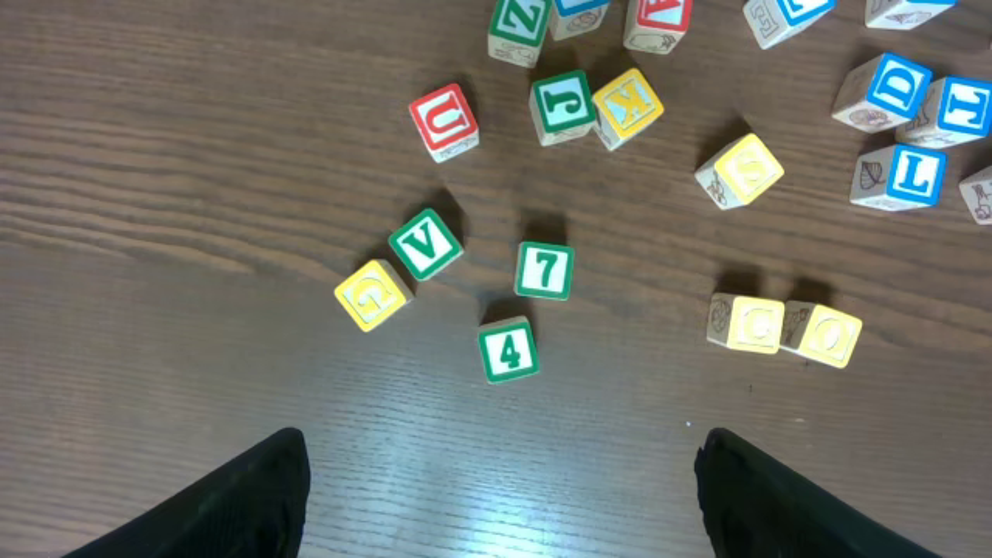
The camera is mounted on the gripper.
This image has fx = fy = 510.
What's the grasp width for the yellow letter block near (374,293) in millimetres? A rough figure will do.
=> 34 mm
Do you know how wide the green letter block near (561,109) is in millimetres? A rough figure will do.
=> 34 mm
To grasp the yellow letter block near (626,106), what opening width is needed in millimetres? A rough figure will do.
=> 38 mm
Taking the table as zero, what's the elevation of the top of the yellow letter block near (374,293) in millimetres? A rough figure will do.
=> 31 mm
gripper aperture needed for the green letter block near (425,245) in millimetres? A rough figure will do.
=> 32 mm
